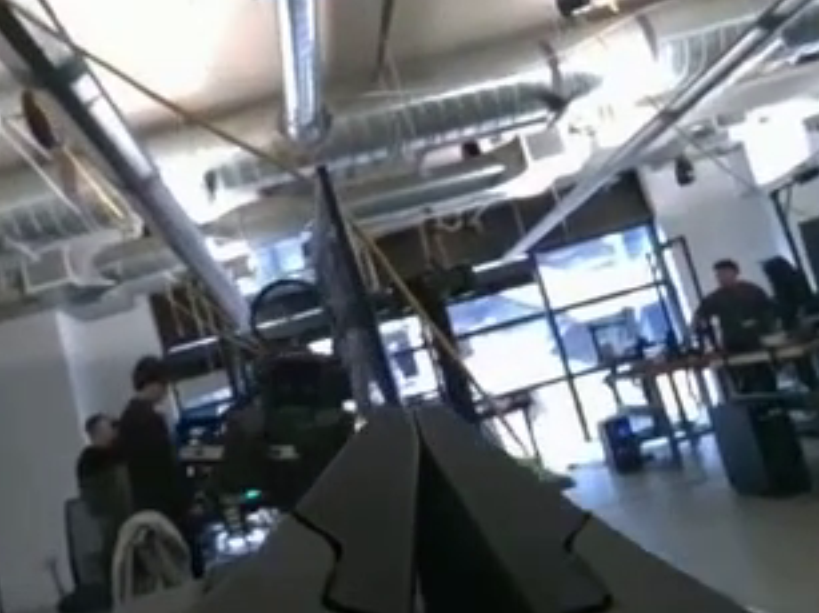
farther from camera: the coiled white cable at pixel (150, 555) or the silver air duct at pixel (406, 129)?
The silver air duct.
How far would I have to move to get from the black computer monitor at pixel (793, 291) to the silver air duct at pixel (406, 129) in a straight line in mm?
~2430 millimetres.
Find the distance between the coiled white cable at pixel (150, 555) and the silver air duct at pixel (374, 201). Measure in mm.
~3712 millimetres.
